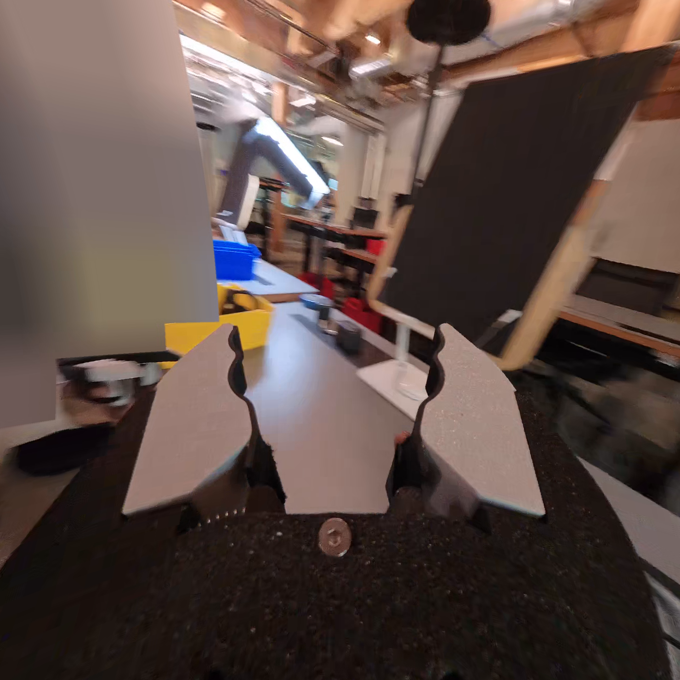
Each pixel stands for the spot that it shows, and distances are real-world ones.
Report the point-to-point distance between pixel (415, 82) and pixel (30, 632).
5.2 m
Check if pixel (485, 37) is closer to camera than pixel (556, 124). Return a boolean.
false
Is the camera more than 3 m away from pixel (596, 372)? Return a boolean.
false
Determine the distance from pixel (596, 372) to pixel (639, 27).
2.1 m
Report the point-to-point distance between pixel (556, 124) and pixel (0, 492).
0.9 m
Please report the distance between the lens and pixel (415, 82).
3.8 m
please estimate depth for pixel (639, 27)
1.7 m
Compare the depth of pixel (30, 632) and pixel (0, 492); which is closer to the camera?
pixel (30, 632)
